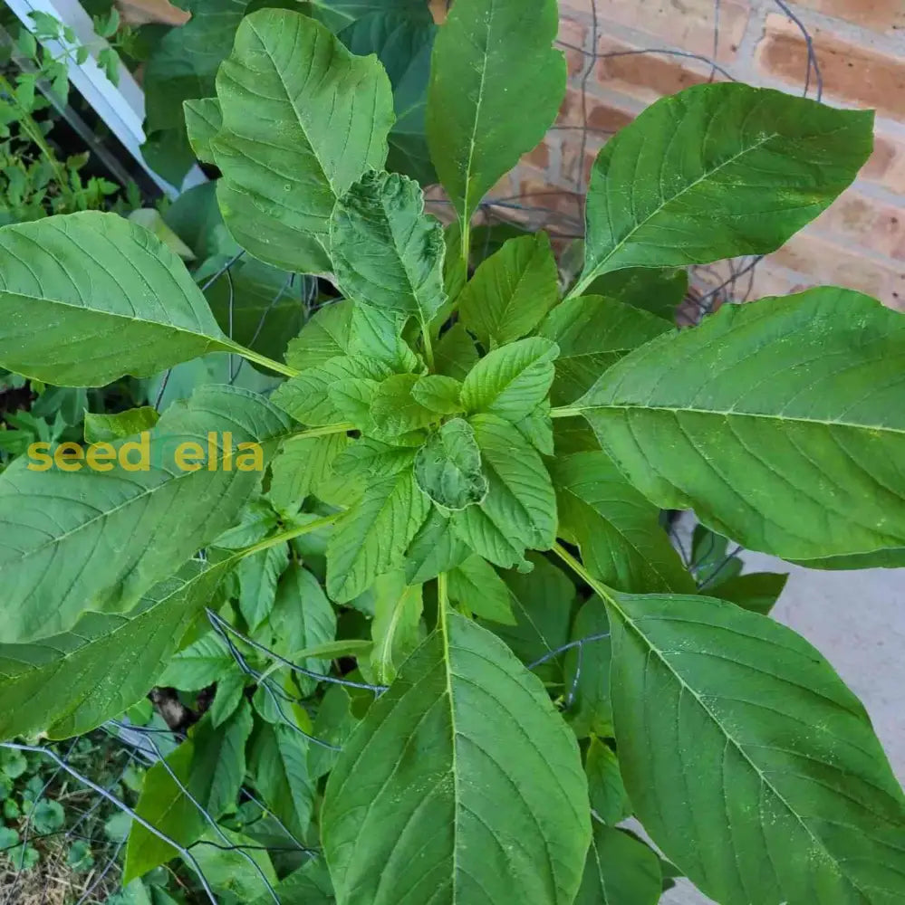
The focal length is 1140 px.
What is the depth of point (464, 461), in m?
0.756
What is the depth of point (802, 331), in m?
0.738
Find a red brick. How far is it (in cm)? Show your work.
Pixel: (647, 71)
Edge pixels: (597, 65), (721, 80)
Size in the image = √((721 − 597)² + (80 − 65)²) = 125 px
True size ≈ 14.0 cm
Distance = focal length × true size ÷ size in the image = 1140 × 14.0 ÷ 125 = 127.7 cm
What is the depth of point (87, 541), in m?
0.767
